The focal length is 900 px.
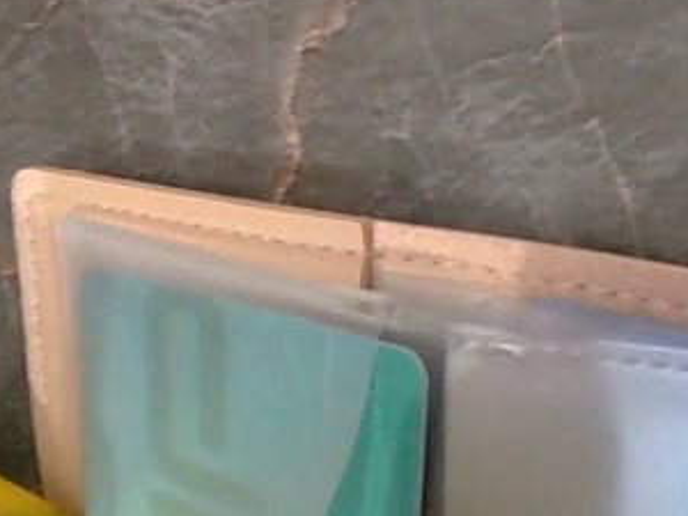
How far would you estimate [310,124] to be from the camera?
0.101m

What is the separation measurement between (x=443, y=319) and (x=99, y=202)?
0.054 m

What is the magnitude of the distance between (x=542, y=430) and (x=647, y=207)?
0.022 meters

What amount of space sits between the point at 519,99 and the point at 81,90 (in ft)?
0.214

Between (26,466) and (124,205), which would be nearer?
(124,205)

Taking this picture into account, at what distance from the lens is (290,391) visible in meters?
0.097

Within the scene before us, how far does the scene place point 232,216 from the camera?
106 mm

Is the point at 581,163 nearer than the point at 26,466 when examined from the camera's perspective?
Yes

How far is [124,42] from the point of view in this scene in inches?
4.65

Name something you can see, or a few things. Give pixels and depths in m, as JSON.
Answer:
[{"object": "card holder", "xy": [629, 283], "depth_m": 0.079}]

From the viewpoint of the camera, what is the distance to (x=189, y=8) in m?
0.111

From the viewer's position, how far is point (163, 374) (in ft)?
0.362

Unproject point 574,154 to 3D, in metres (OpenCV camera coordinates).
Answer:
(0.021, -0.009, 0.082)

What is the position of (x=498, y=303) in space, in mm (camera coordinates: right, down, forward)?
(15, 4, 86)

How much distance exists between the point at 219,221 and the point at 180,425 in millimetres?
25

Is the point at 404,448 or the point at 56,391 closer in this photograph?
the point at 404,448

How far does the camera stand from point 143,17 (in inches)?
4.55

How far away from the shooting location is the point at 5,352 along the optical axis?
0.143m
